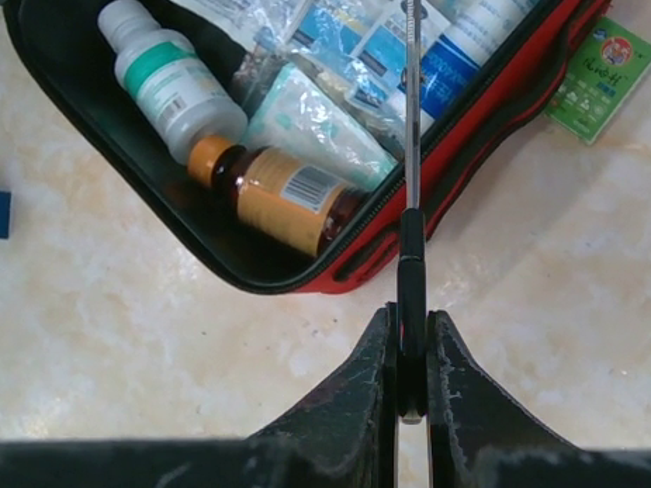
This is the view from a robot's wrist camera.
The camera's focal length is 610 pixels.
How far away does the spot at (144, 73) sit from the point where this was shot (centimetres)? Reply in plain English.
The camera is separated from the spot at (144, 73) by 34.6 centimetres.

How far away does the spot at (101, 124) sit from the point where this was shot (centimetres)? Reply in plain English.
The camera is separated from the spot at (101, 124) by 32.2 centimetres.

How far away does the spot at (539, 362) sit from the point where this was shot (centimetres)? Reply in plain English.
The camera is separated from the spot at (539, 362) by 31.0 centimetres.

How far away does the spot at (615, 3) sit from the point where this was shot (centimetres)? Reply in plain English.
The camera is separated from the spot at (615, 3) by 30.3 centimetres.

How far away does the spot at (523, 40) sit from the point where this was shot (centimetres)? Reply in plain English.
The camera is separated from the spot at (523, 40) by 23.5 centimetres.

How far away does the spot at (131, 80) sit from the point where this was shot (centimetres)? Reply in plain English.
The camera is separated from the spot at (131, 80) by 35.0 centimetres.

